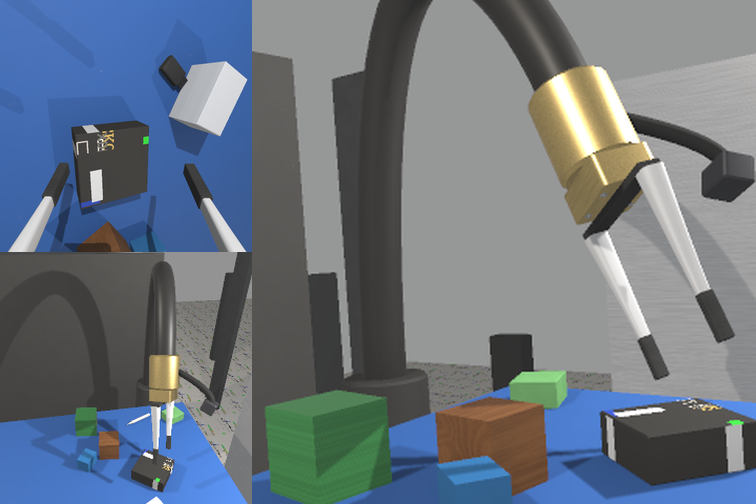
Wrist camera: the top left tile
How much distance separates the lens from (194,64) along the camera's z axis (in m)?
0.22

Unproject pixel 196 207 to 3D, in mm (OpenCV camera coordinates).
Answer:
(115, 134, 289)

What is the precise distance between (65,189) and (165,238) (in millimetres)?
190

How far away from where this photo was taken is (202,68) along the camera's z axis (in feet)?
0.66

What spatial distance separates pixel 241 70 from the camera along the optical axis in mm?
257

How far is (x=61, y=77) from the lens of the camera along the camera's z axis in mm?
163

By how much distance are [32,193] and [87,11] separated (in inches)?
7.39

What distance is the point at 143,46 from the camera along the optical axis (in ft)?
0.62

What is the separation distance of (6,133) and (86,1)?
0.14m

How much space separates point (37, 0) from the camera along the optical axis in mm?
142

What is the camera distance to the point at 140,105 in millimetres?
204

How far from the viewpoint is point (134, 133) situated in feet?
0.57

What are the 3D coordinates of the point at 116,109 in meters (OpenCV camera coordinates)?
(-0.011, -0.019, 0.193)

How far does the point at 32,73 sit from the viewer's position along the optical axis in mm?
153

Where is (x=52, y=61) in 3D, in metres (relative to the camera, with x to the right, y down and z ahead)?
(-0.068, -0.059, 0.157)
